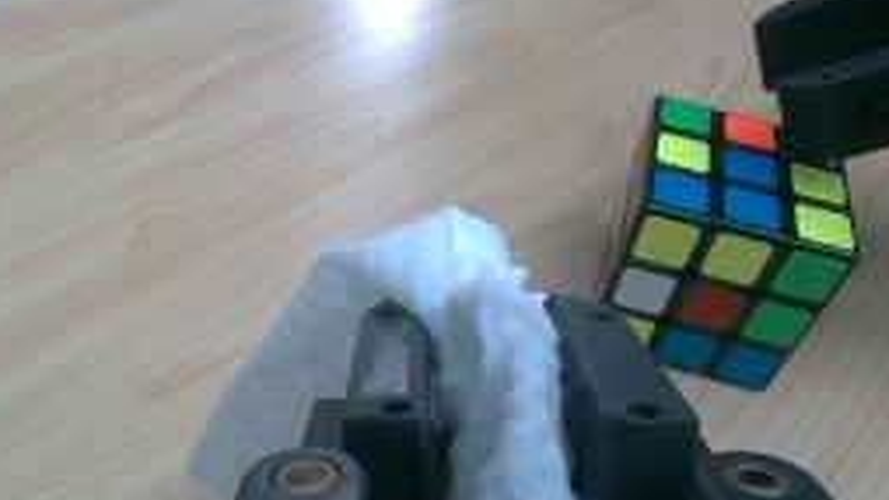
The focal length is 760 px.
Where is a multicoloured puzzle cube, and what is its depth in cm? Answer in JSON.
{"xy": [733, 250], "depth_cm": 19.6}
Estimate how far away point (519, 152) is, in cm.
29.9
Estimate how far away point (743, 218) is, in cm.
19.2
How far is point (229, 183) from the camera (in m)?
0.271
